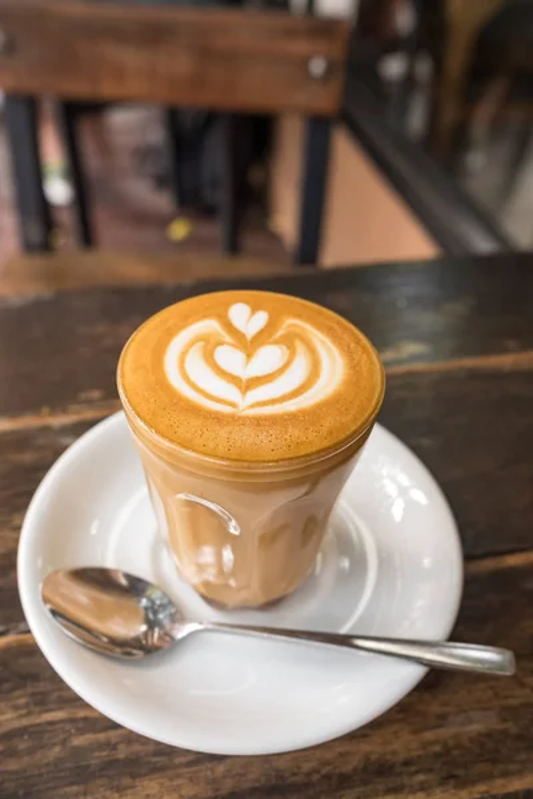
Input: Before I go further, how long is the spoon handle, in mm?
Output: around 91 millimetres
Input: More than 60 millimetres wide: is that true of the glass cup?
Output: yes
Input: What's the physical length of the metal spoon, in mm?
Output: close to 139 millimetres
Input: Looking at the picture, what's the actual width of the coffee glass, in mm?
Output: 67 millimetres, roughly.
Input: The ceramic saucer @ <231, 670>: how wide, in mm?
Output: 133 millimetres or so.
